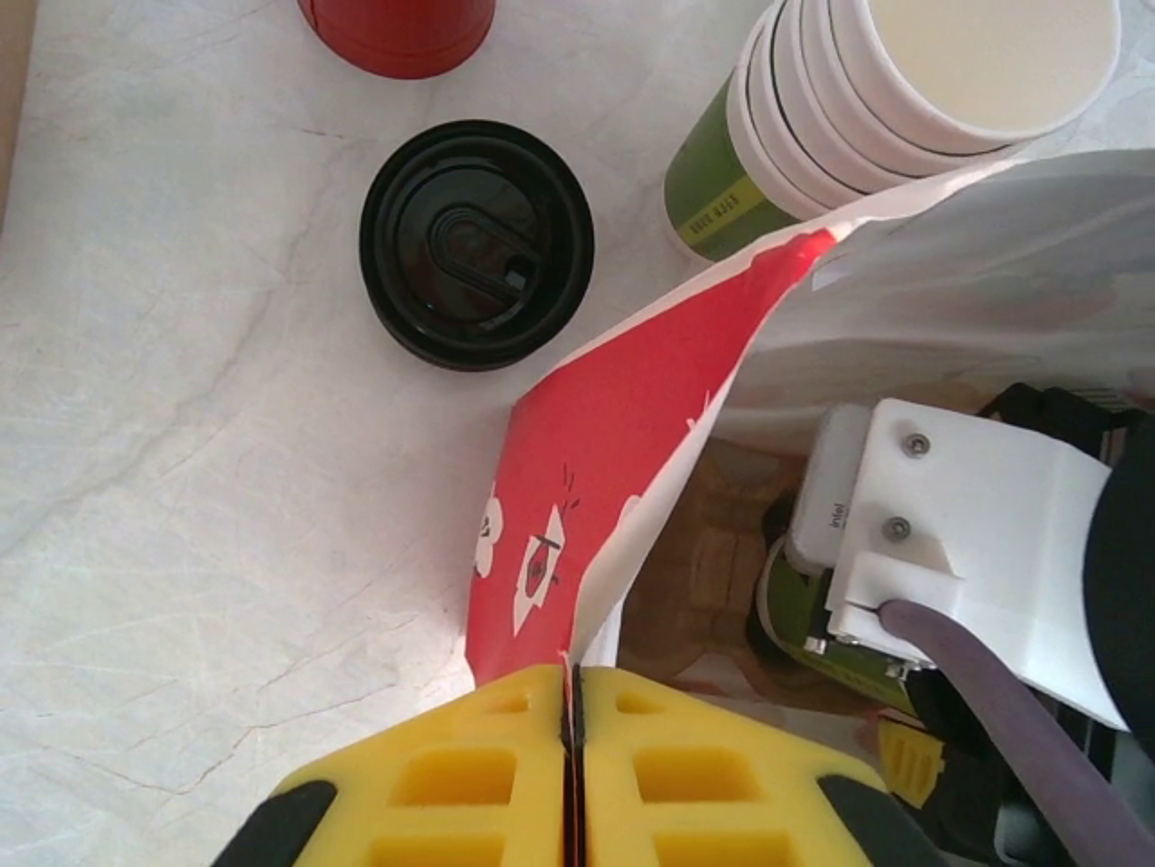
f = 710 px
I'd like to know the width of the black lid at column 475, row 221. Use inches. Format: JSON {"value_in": 3.5}
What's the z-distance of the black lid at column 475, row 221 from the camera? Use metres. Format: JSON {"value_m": 0.279}
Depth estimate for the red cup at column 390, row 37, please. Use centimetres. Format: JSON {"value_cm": 29.5}
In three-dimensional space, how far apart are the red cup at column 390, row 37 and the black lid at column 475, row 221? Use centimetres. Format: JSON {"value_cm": 9.2}
